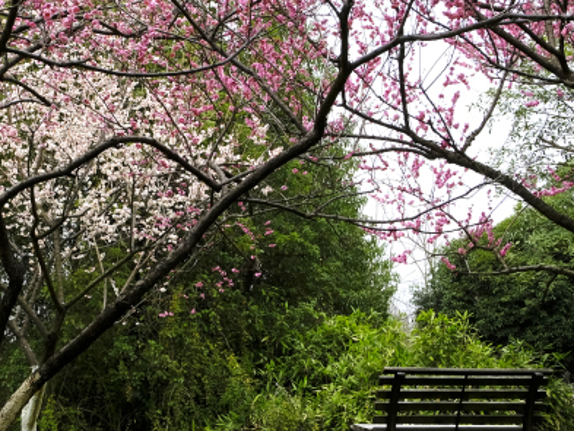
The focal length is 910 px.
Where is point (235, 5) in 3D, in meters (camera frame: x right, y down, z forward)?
(-0.36, -1.45, 6.18)

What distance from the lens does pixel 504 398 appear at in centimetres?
931

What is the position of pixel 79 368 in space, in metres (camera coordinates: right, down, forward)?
(-3.77, 2.77, 16.21)

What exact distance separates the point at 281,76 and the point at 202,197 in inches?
146

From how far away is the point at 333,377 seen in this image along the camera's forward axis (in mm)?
15685

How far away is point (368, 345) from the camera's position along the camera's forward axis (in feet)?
50.2

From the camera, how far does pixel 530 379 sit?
872cm

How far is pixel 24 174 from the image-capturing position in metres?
8.70

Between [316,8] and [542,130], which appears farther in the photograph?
[542,130]

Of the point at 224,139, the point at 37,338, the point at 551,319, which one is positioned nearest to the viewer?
the point at 224,139

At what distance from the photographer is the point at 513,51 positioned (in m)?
6.63

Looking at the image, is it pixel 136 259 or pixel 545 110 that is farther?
pixel 545 110

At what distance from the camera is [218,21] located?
5.81 m

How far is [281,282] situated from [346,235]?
2.66 meters

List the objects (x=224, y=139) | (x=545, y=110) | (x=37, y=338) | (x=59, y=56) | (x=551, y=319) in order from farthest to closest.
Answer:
(x=551, y=319)
(x=545, y=110)
(x=37, y=338)
(x=224, y=139)
(x=59, y=56)

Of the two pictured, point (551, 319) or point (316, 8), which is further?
point (551, 319)

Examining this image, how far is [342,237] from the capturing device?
21475mm

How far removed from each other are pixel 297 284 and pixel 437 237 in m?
12.7

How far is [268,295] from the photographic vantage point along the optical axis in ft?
60.8

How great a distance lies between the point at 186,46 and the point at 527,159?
1770 centimetres

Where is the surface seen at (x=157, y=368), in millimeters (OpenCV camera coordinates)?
(-2284, 2666, 15741)

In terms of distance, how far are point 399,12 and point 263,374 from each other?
11.3m

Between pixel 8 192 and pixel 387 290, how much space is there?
18.6m
